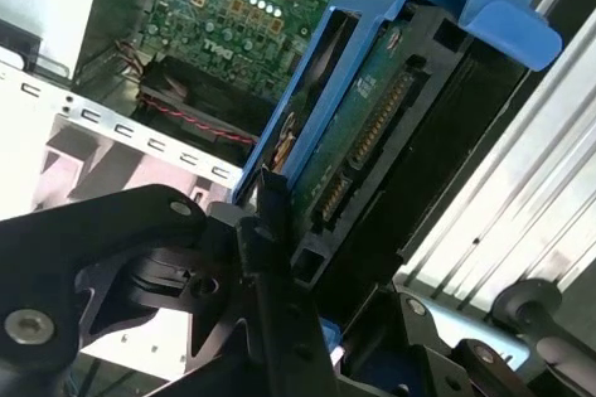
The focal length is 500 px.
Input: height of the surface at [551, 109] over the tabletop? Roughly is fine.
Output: It's 0 centimeters up.
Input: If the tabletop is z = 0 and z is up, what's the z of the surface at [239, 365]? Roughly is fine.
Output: Its height is 42 centimeters.
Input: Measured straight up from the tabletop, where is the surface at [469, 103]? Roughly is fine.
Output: It's 38 centimeters up.
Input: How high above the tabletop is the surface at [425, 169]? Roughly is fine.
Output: Its height is 38 centimeters.
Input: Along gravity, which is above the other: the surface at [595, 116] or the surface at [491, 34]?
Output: It's the surface at [491, 34].
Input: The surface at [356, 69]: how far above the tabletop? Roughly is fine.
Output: Its height is 34 centimeters.
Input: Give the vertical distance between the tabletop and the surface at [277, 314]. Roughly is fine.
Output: It's 42 centimeters up.
